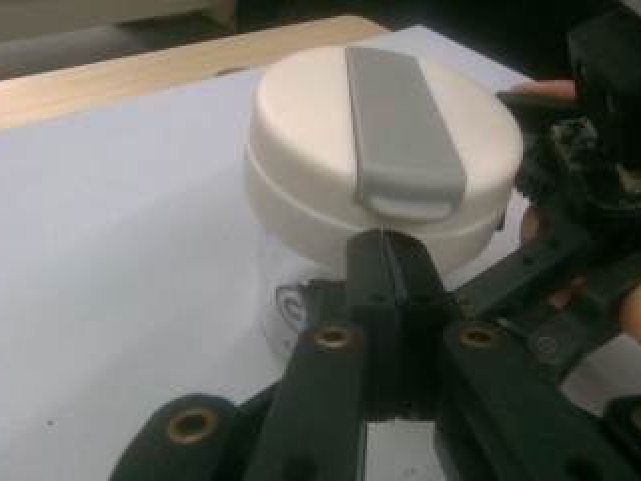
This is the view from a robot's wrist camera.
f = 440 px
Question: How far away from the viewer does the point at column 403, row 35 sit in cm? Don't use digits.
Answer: forty-nine centimetres

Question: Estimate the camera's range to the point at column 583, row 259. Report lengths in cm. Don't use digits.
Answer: twelve centimetres

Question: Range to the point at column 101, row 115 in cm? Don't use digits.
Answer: thirty centimetres

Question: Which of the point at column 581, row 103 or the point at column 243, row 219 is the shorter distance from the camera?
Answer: the point at column 581, row 103

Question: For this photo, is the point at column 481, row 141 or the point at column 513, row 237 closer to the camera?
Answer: the point at column 481, row 141

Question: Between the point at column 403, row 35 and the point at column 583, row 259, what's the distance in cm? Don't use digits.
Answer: forty-four centimetres

